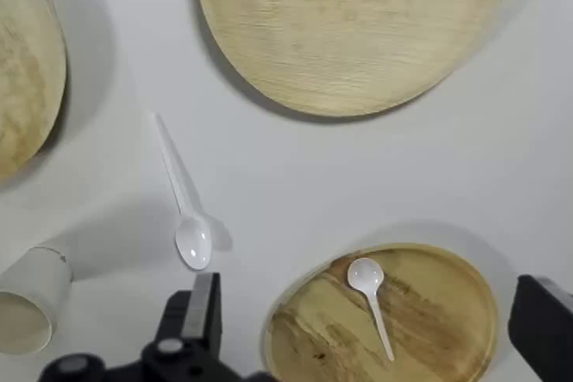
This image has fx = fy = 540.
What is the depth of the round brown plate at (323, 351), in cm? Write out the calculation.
True size ≈ 25.3 cm
Opposite edges: (264, 334), (497, 325)
Apparent size = √((497 − 264)² + (334 − 325)²) = 233 px
Distance = focal length × true size / apparent size = 540 × 25.3 / 233 = 58.6 cm
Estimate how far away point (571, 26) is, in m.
0.455
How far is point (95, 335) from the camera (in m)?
0.626
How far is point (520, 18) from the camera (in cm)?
45.2
